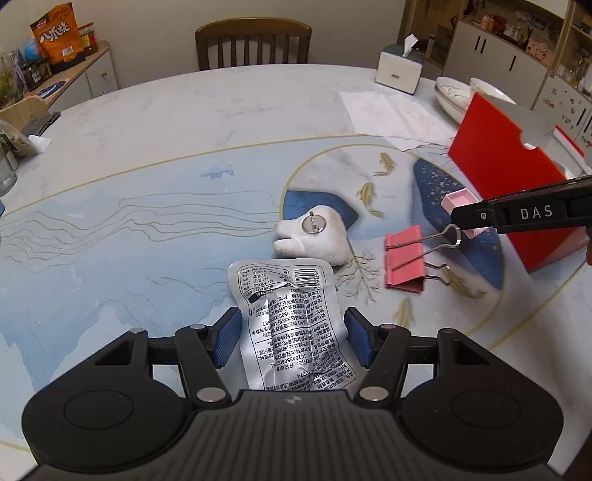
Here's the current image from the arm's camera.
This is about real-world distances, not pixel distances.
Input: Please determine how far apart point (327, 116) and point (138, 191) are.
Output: 10.5 inches
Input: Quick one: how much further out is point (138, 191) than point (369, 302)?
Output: 2.1 inches
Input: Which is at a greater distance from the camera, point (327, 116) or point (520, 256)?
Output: point (327, 116)
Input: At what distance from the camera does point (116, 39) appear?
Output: 26.9 inches
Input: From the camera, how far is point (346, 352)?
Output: 5.5 inches
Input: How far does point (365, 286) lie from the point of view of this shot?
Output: 8.2 inches
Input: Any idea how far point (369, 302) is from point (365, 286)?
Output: 0.6 inches
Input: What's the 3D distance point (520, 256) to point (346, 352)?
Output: 10.1 inches
